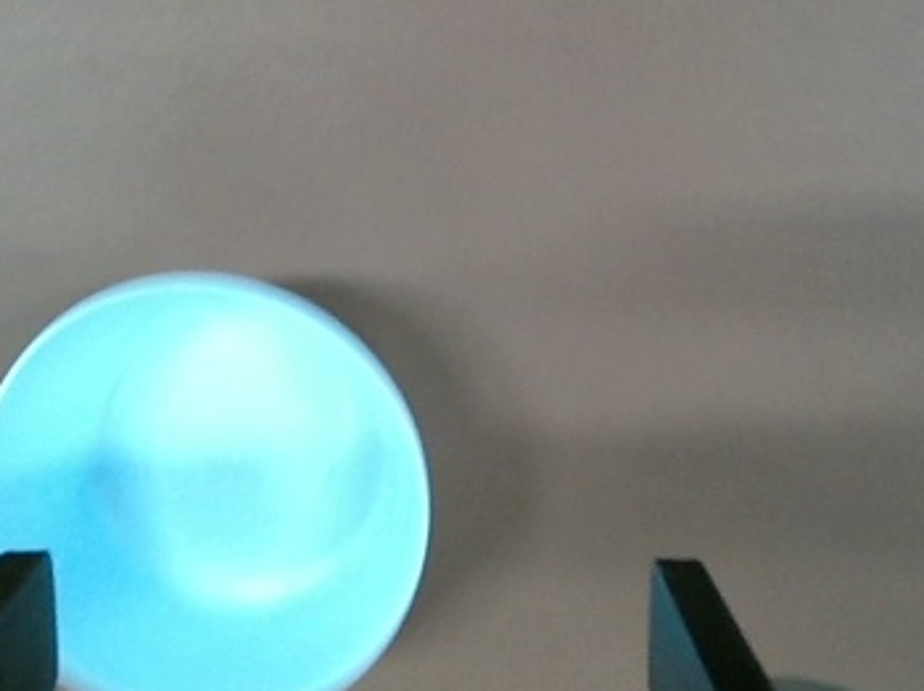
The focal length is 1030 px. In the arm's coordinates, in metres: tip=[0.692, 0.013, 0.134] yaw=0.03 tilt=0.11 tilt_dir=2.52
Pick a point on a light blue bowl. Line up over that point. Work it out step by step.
Light blue bowl: at (207, 454)
Where the gripper would land: (429, 386)
Offset right in the image ≈ -0.066 m
Offset up in the image ≈ -0.019 m
Image right, in the arm's axes = (cos(yaw), sin(yaw)) = (cos(0.03), sin(0.03)) = (1.000, 0.030)
Image up, in the arm's axes = (-sin(yaw), cos(yaw)) = (-0.030, 1.000)
Move = offset right · image right + offset up · image up = -0.066 · (1.000, 0.030) + (-0.019) · (-0.030, 1.000) = (-0.065, -0.021) m
Target = tip + move = (0.692, 0.013) + (-0.065, -0.021) = (0.627, -0.008) m
Length of the move = √((-0.065)² + (-0.021)²) = 0.068 m
Lined up before moving (within 0.02 m)? 0.068 ≥ 0.02, so no
